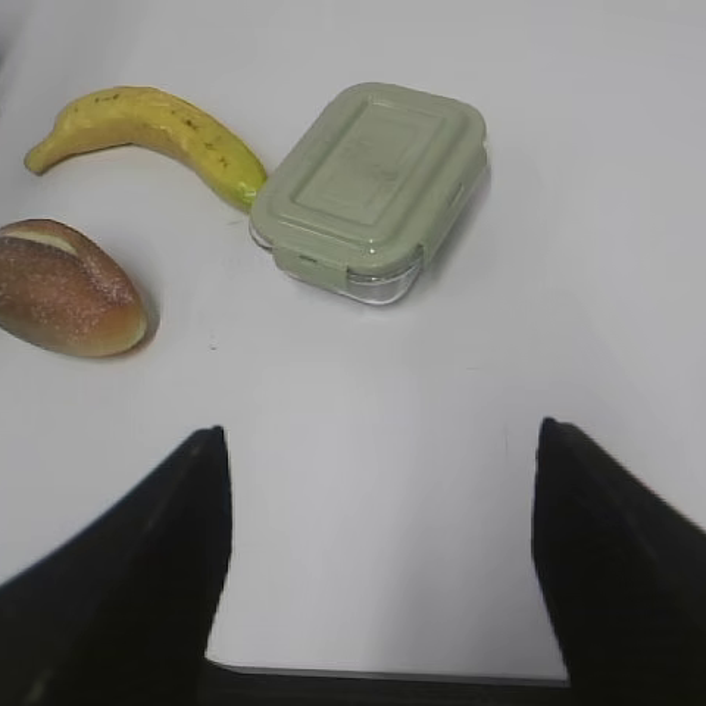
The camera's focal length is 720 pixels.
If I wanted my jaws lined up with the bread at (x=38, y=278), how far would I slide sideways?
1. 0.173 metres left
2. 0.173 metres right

1.

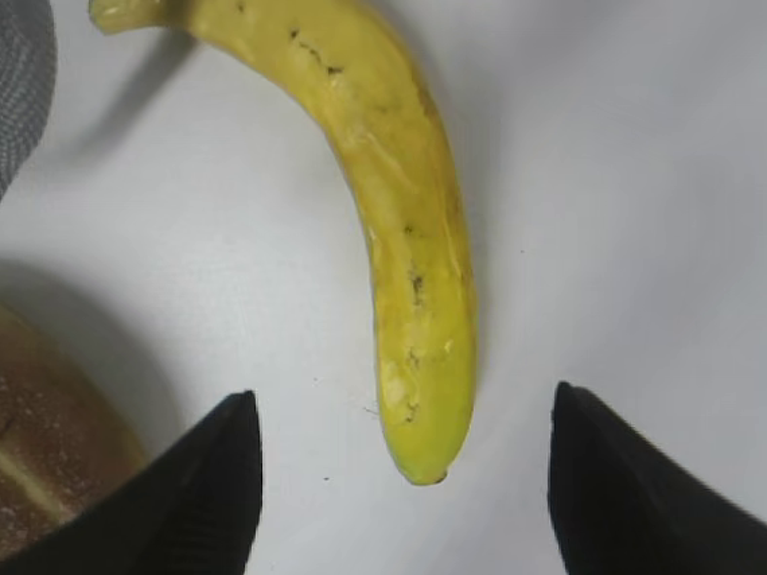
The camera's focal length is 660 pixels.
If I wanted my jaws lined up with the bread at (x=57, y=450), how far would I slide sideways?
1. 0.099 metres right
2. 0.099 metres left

2.

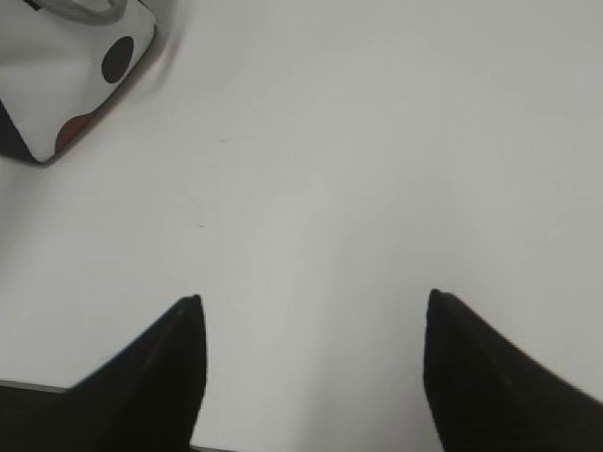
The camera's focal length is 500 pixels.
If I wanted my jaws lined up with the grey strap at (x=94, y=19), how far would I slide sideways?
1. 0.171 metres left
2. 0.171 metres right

1.

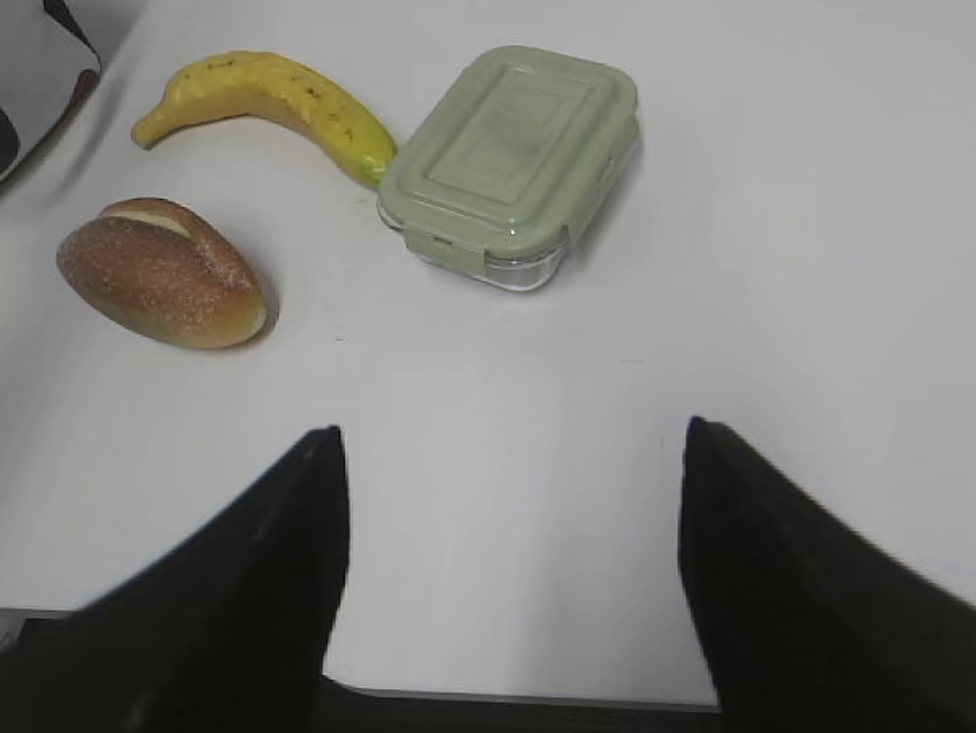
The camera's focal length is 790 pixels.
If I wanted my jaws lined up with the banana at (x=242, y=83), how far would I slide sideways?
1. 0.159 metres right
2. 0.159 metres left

2.

